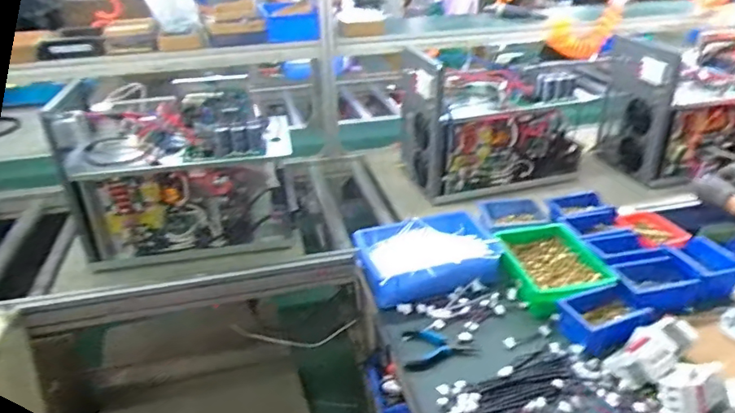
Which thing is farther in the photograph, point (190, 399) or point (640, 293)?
point (190, 399)

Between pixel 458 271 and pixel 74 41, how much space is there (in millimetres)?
1403

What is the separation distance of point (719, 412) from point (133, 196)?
51.58 inches

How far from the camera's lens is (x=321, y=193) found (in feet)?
7.199

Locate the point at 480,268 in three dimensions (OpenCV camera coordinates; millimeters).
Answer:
(254, 139, 1227)

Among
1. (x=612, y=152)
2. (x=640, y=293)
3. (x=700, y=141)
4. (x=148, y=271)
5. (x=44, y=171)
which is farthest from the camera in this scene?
(x=44, y=171)

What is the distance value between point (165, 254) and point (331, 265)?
1.416 ft

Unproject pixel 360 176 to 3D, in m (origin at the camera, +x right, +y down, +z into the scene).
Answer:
(-0.029, -0.122, 2.190)

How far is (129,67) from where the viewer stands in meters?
1.910

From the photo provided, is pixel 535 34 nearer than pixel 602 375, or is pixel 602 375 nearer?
pixel 602 375

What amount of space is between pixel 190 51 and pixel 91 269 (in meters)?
0.842

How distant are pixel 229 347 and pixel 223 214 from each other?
85.0cm

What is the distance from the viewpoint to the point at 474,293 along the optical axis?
1205 mm

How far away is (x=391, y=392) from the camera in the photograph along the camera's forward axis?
141.8cm

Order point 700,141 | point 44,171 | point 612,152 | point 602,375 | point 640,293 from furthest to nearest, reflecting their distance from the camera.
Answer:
point 44,171
point 612,152
point 700,141
point 640,293
point 602,375

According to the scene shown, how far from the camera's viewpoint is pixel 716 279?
1.142 meters

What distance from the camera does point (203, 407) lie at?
1809mm

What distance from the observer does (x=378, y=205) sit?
2.233 metres

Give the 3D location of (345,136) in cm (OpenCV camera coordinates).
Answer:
(-9.2, -29.2, 229.9)

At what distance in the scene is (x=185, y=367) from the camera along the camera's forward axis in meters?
1.984

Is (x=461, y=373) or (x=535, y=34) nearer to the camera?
(x=461, y=373)

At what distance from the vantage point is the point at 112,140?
144.7 centimetres

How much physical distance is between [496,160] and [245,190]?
77.6 centimetres
